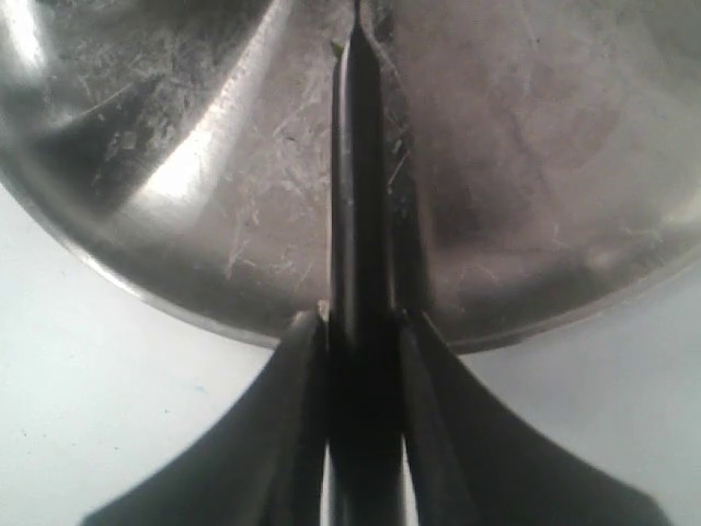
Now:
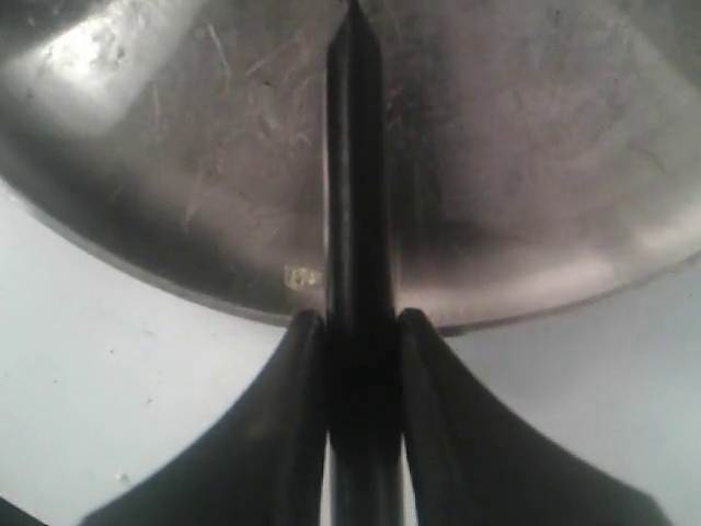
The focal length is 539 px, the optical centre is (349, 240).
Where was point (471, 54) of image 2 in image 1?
[466, 87]
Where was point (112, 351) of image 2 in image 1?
[166, 411]
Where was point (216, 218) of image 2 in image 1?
[254, 265]
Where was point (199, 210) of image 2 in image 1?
[240, 259]
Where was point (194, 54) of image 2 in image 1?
[230, 123]
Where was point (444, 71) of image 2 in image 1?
[444, 105]
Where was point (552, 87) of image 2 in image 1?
[546, 104]
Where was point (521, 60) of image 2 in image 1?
[513, 85]
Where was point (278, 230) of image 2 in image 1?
[311, 270]
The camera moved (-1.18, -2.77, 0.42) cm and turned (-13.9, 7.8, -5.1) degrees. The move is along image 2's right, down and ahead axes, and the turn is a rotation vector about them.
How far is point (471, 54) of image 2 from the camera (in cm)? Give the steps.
Same point in image 1: (466, 87)
Lens distortion: small
Without the rotation = (466, 87) rotated by (13.9, -7.8, 5.1) degrees = (419, -53)
Disparity in y = -53 - 54 = -107 px
Pixels from centre = -53 - 240 = -293 px
Depth = (focal length * move down - pixels from centre * move ahead) / disparity = (539 * (-2.77) - (-293) * 0.42) / (-107) = (-1493.03 - (-123.06)) / (-107) = -1369.97 / (-107) = 12.8 cm
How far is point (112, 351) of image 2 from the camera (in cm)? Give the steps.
Same point in image 1: (166, 411)
Lens distortion: small
Without the rotation = (166, 411) rotated by (13.9, -7.8, 5.1) degrees = (80, 260)
Disparity in y = 260 - 351 = -91 px
Pixels from centre = 260 - 240 = 20 px
Depth = (focal length * move down - pixels from centre * move ahead) / disparity = (539 * (-2.77) - 20 * 0.42) / (-91) = (-1493.03 - 8.4) / (-91) = -1501.43 / (-91) = 16.5 cm
